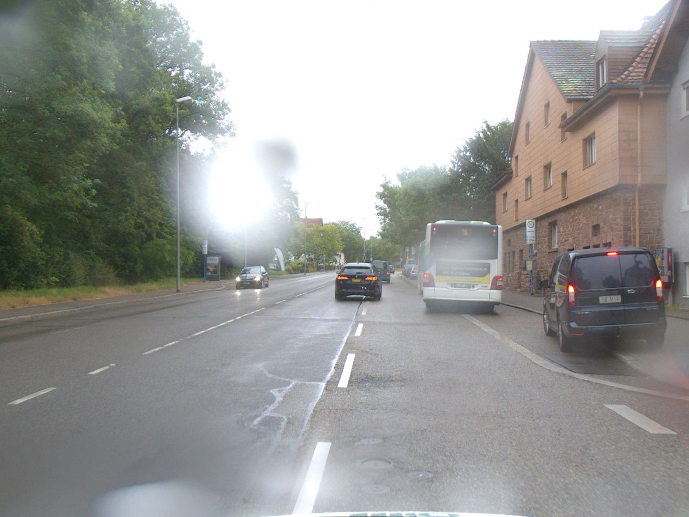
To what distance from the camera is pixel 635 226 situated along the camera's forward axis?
22585mm

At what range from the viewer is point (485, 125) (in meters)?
46.4

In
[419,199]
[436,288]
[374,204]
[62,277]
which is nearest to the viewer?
[436,288]

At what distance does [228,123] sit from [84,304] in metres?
33.3

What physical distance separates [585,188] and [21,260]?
22.2 metres

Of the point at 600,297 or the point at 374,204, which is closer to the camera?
the point at 600,297

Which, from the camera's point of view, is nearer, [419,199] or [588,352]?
[588,352]

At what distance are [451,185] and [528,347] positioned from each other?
35.9 m

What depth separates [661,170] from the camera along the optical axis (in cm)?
2239

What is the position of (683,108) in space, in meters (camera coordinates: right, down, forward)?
(10.59, -4.47, 21.34)

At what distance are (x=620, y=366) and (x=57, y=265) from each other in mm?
27326

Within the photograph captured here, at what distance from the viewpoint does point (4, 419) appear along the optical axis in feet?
21.9

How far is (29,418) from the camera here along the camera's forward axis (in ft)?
21.8

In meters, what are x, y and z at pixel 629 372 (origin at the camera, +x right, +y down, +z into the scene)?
(4.23, 1.60, 10.17)

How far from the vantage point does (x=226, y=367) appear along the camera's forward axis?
32.8ft

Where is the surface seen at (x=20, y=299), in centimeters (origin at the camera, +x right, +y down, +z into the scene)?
(-1134, 135, 2478)

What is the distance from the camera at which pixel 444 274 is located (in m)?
21.9

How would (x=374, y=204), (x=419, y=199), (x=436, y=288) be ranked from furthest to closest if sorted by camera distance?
1. (x=374, y=204)
2. (x=419, y=199)
3. (x=436, y=288)

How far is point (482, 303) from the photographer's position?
22903mm

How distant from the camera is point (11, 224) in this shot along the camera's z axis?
27977mm

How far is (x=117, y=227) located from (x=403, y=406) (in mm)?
38359

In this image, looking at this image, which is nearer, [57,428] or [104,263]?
[57,428]

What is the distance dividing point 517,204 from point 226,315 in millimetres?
23746
